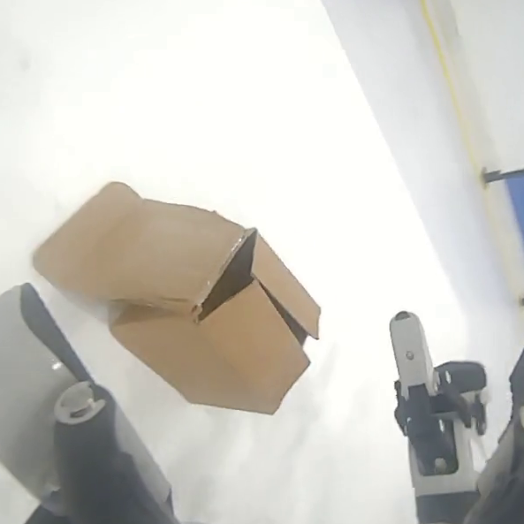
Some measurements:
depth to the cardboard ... 0.22 meters
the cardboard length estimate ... 0.16 meters
